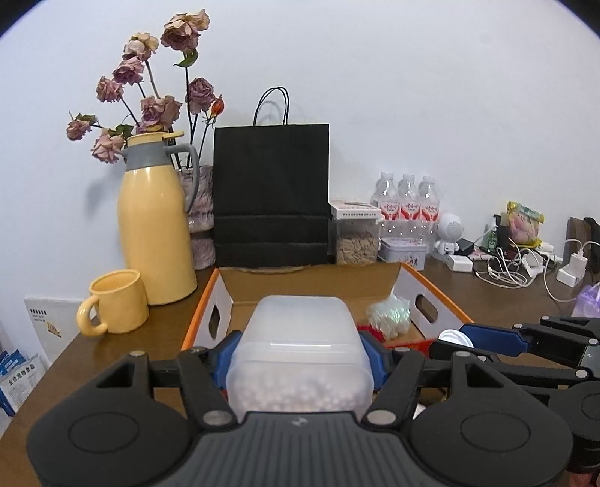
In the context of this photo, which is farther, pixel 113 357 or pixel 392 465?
pixel 113 357

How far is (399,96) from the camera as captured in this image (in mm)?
608

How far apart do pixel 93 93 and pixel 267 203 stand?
2.226 ft

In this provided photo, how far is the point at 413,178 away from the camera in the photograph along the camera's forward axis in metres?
0.660

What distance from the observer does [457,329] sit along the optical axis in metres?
0.311

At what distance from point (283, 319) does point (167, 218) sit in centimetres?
40.3

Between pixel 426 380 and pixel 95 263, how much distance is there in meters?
0.953

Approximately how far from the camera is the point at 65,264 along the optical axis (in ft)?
2.346

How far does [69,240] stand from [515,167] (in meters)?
1.512

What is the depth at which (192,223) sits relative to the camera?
58.0cm

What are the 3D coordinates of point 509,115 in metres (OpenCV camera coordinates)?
(0.690, -0.514, 0.617)

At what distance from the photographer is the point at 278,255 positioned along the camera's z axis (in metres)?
0.627

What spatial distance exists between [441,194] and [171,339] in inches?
29.95

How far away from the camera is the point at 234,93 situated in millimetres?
589

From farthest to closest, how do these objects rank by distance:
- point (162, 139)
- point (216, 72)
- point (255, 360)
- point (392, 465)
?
point (216, 72), point (162, 139), point (255, 360), point (392, 465)

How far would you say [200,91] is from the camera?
1.394 ft

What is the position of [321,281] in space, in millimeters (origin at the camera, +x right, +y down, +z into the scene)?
(35, 20, 480)

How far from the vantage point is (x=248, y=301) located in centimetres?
47.8

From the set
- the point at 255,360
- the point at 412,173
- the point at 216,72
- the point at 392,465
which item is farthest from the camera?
the point at 412,173

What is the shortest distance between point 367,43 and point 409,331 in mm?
721

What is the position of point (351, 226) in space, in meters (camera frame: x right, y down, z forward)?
(0.113, -0.097, 0.609)

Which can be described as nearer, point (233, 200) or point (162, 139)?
point (162, 139)

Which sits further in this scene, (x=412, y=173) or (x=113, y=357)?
(x=412, y=173)
